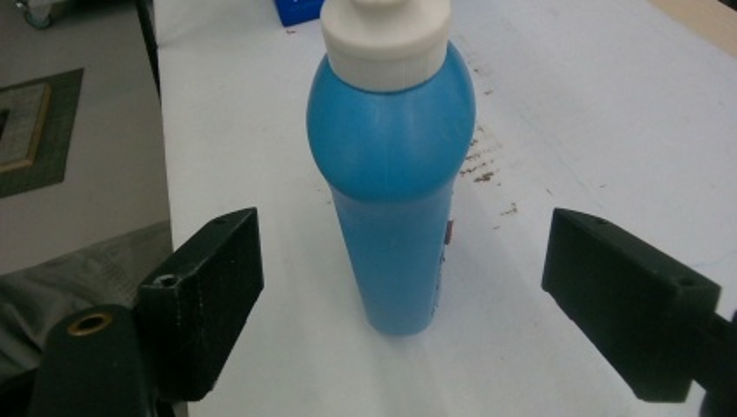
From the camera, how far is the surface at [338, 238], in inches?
around 10.7 in
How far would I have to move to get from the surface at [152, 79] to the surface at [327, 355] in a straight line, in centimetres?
around 156.4 cm
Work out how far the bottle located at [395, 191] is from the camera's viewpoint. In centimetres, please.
around 10.4 cm
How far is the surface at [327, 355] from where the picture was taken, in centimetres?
around 22.9 cm
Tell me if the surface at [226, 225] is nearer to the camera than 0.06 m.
no
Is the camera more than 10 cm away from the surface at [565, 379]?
yes
